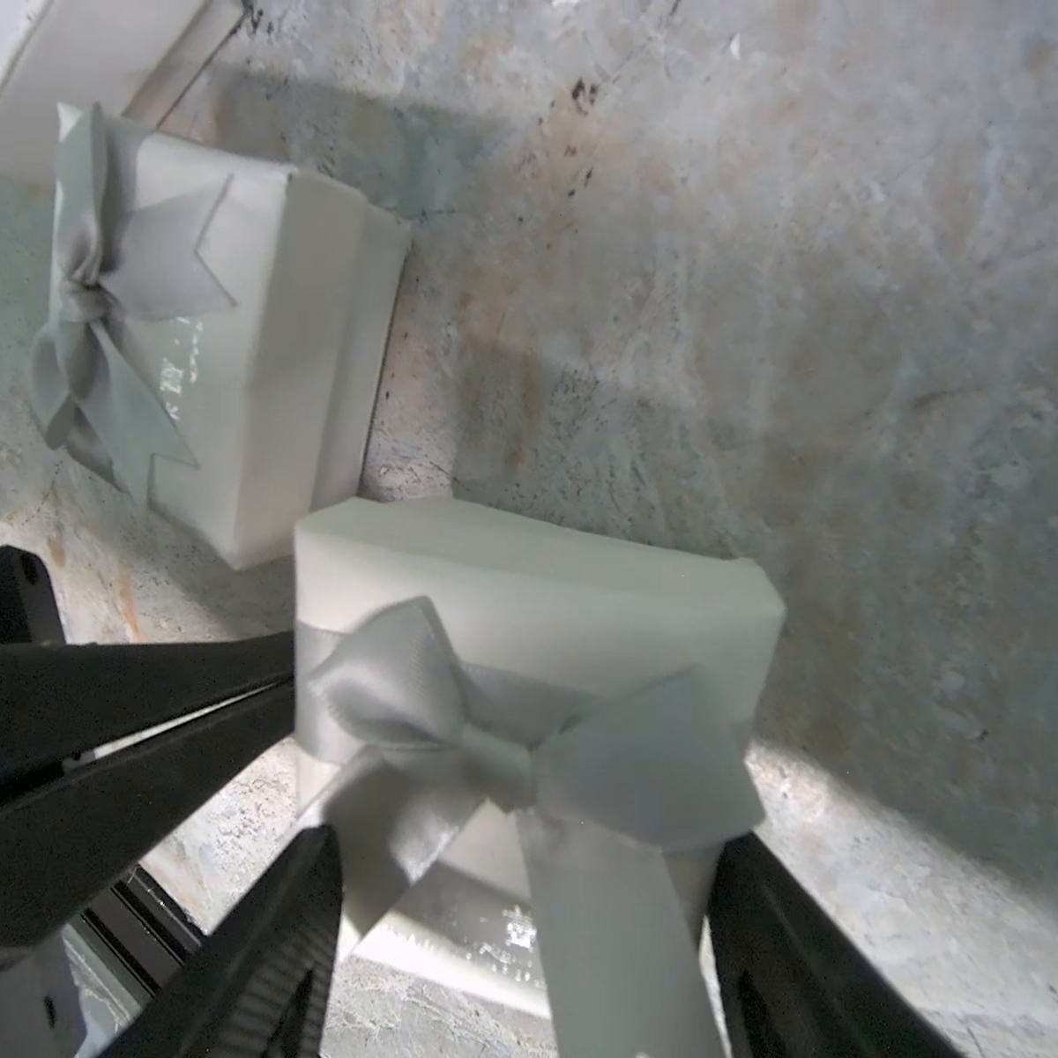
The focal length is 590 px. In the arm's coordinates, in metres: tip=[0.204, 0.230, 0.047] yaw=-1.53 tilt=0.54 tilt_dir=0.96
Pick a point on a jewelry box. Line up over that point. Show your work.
Jewelry box: pixel (527, 584)
Where the gripper would land: (512, 862)
Gap right in the image ≈ 0.001 m
Gap up in the image ≈ 0.043 m
Image right, in the arm's axes = (cos(yaw), sin(yaw)) = (cos(-1.53), sin(-1.53)) = (0.041, -0.999)
Image up, in the arm's axes = (-sin(yaw), cos(yaw)) = (0.999, 0.041)
Move = gap right · image right + gap up · image up = 0.001 · (0.041, -0.999) + 0.043 · (0.999, 0.041) = (0.043, 0.001) m
Target = tip + move = (0.204, 0.230) + (0.043, 0.001) = (0.247, 0.231) m
Distance to move = √(0.043² + 0.001²) = 0.043 m
Lined up already (within 0.02 m)? 0.043 ≥ 0.02, so no
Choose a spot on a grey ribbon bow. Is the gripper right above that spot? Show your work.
Grey ribbon bow: pixel (452, 734)
Where the gripper would land: (512, 862)
Gap right in the image ≈ -0.008 m
Gap up in the image ≈ 0.021 m
Image right, in the arm's axes = (cos(yaw), sin(yaw)) = (cos(-1.53), sin(-1.53)) = (0.041, -0.999)
Image up, in the arm's axes = (-sin(yaw), cos(yaw)) = (0.999, 0.041)
Move = gap right · image right + gap up · image up = -0.008 · (0.041, -0.999) + 0.021 · (0.999, 0.041) = (0.021, 0.009) m
Target = tip + move = (0.204, 0.230) + (0.021, 0.009) = (0.225, 0.239) m
Distance to move = √(0.021² + 0.009²) = 0.023 m
Lined up (within 0.02 m)? 0.023 ≥ 0.02, so no
